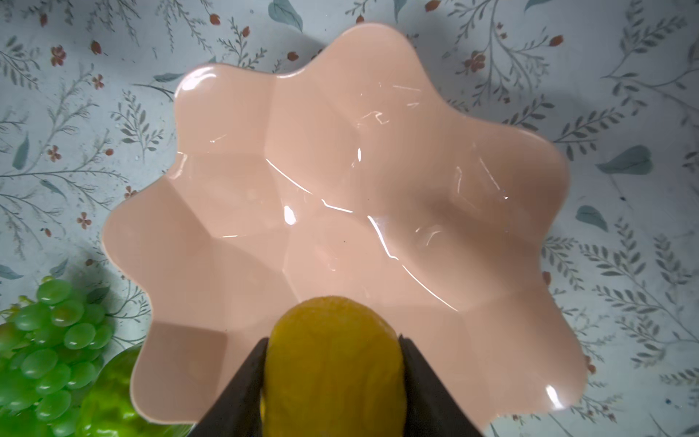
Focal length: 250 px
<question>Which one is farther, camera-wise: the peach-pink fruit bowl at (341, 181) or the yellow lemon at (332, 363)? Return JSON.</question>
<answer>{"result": "peach-pink fruit bowl"}</answer>
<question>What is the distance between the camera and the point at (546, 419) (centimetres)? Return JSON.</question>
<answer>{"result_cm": 17.9}</answer>
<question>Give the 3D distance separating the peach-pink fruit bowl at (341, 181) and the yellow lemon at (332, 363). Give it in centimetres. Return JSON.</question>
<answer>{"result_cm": 11.9}</answer>
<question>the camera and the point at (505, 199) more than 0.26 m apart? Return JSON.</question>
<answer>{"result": false}</answer>
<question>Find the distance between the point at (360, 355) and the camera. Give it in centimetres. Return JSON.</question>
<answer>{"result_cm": 7.6}</answer>
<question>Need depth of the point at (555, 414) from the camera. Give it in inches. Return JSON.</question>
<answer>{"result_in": 7.0}</answer>
